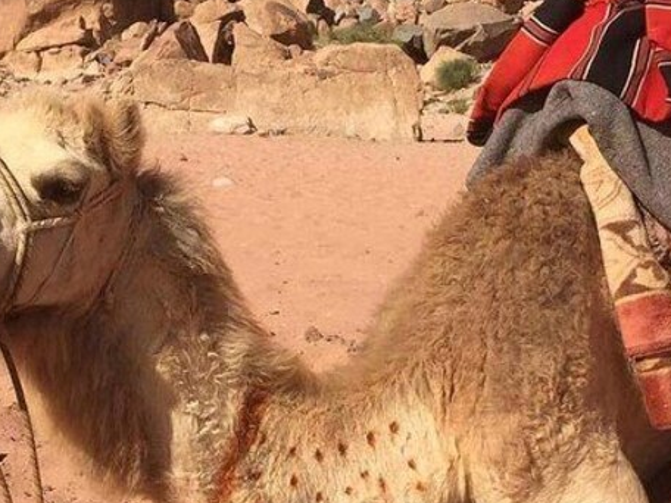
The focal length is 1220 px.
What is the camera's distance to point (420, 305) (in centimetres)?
311

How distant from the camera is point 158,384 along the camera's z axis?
2739 millimetres

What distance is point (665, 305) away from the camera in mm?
3222

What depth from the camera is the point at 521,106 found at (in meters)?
3.55

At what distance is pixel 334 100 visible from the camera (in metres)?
13.7

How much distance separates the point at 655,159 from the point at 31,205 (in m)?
1.70

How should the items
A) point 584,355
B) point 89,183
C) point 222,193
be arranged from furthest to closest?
point 222,193 > point 584,355 > point 89,183

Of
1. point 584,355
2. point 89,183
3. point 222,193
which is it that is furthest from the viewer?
point 222,193

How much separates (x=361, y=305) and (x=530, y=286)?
3338mm

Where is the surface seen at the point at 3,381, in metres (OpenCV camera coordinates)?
(-1.46, 0.58, 5.43)

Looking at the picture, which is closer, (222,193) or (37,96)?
(37,96)

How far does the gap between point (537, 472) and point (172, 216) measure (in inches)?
42.5

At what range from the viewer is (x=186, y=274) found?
2.81 m

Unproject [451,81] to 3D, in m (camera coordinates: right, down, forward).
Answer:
(1.69, -2.48, 17.92)

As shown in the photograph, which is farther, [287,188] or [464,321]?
[287,188]

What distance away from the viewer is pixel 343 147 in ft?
41.1

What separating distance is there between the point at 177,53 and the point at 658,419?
14.6m

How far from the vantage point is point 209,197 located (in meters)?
10.1

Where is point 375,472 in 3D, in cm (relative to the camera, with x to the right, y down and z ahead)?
(10, 53, 288)

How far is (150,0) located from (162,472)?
19876mm

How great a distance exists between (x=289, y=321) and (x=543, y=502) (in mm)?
3180

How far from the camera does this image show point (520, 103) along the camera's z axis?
3.55m
